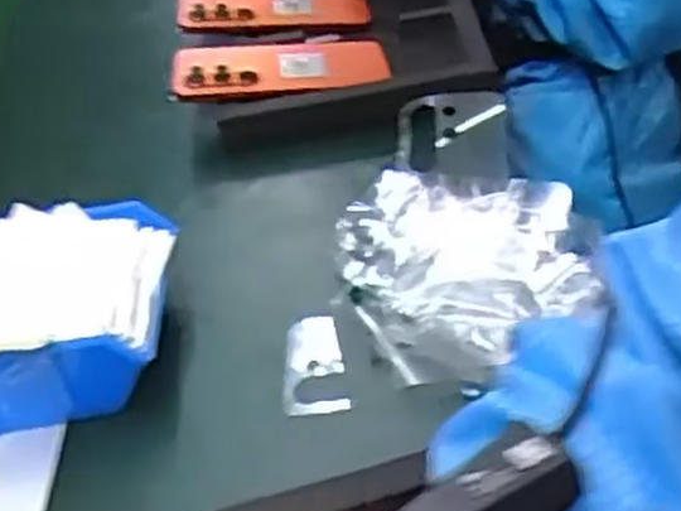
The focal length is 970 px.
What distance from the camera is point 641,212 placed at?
0.973 meters

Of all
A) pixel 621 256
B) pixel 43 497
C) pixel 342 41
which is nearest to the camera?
pixel 621 256

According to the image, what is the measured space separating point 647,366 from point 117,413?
0.326 m

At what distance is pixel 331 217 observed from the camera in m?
0.670

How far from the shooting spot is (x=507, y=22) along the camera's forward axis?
3.055 feet

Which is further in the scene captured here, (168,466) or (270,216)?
(270,216)

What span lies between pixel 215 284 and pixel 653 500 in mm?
371

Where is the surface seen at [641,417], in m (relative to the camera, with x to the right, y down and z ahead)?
(0.105, 0.056, 0.335)

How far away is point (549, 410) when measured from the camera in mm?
345

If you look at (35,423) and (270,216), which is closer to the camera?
(35,423)

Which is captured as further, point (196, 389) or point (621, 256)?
point (196, 389)

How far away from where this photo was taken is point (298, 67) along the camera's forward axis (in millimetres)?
771

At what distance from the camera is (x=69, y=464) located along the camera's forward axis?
0.546 m

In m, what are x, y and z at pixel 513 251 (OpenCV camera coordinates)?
(0.107, -0.002, 0.589)

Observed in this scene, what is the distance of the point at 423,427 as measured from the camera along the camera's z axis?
1.711 ft

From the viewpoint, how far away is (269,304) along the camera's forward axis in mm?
623

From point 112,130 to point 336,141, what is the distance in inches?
9.24

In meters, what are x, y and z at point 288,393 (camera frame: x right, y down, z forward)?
(-0.027, 0.075, 0.555)

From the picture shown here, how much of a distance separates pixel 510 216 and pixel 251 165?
0.220m

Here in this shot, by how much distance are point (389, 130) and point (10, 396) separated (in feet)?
1.036

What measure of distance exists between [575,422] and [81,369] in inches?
11.74

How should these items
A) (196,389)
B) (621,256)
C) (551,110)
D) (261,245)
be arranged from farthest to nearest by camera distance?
(551,110)
(261,245)
(196,389)
(621,256)

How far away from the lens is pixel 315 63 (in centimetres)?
77.6
